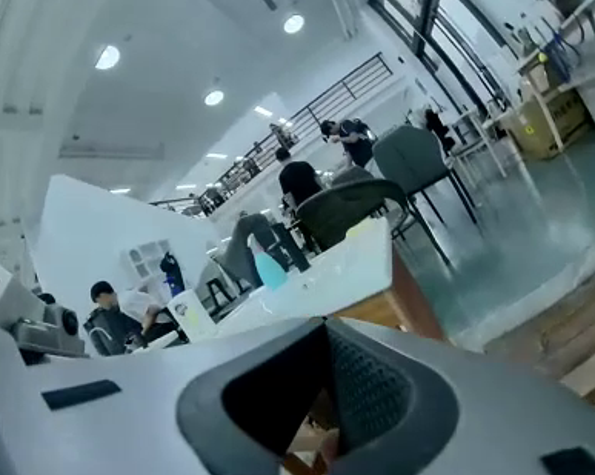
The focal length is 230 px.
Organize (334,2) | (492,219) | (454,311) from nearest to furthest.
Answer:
(454,311) < (492,219) < (334,2)

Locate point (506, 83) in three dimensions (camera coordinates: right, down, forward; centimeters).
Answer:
(282.9, -205.7, 199.6)

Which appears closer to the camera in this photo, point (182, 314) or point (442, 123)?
point (182, 314)

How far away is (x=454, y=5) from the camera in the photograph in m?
1.810

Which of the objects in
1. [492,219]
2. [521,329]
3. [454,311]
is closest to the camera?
[521,329]

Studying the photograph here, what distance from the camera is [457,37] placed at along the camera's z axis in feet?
7.500

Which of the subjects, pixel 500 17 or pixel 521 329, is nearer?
pixel 521 329

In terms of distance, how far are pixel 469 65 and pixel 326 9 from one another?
4.179m

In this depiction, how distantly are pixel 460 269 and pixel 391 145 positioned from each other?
0.848 meters

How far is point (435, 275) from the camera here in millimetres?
1110

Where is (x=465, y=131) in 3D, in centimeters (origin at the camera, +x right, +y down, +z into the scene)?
(333.5, -208.1, 362.8)

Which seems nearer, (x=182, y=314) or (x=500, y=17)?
(x=182, y=314)

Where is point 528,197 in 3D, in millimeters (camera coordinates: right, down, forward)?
(1390, -205, 998)

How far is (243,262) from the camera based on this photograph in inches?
47.34

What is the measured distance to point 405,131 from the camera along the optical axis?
122.0cm

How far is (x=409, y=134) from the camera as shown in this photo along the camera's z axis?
1.218 metres

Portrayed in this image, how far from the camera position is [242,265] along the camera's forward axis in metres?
1.201

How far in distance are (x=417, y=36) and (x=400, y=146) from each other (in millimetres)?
4196

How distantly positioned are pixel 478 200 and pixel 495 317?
136.3 centimetres

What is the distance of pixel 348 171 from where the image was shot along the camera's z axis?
1.849 meters

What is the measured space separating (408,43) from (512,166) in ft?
14.034

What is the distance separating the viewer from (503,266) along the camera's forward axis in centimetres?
75.5

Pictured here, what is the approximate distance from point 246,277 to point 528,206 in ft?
5.255
